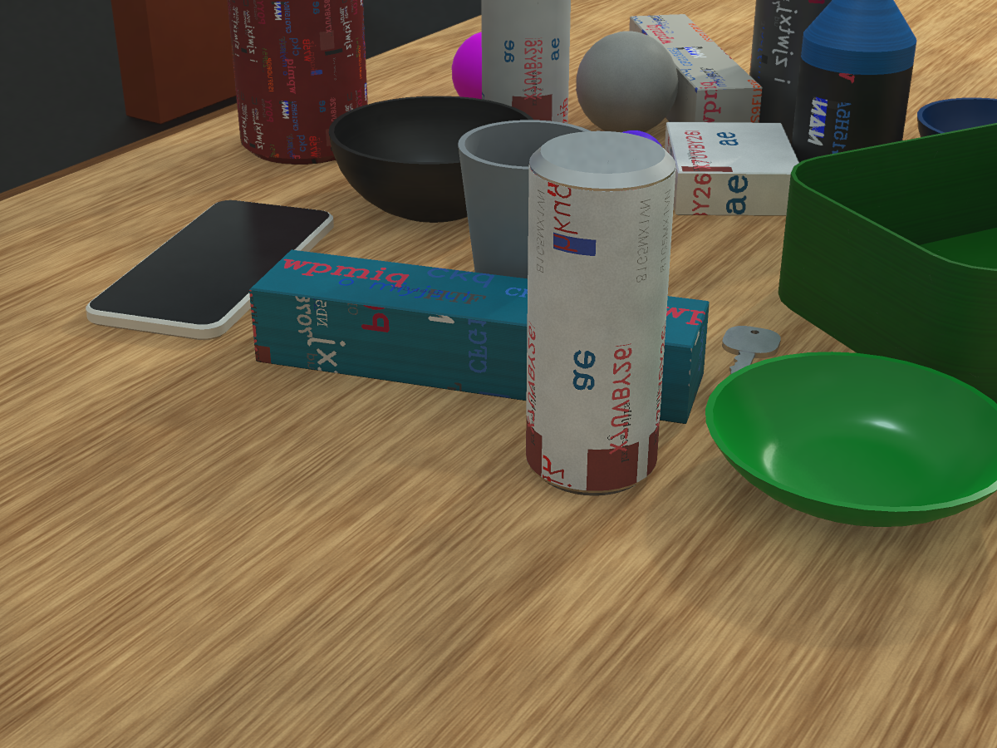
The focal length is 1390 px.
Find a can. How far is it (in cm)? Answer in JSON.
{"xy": [596, 308], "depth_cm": 50.4}
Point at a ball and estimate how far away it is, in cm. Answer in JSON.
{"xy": [626, 82], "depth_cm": 87.8}
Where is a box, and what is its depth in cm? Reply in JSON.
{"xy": [730, 168], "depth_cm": 79.3}
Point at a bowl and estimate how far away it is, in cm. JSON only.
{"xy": [857, 437], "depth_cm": 57.9}
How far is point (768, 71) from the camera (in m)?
0.885
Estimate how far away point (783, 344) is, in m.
0.661
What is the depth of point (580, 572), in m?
0.505
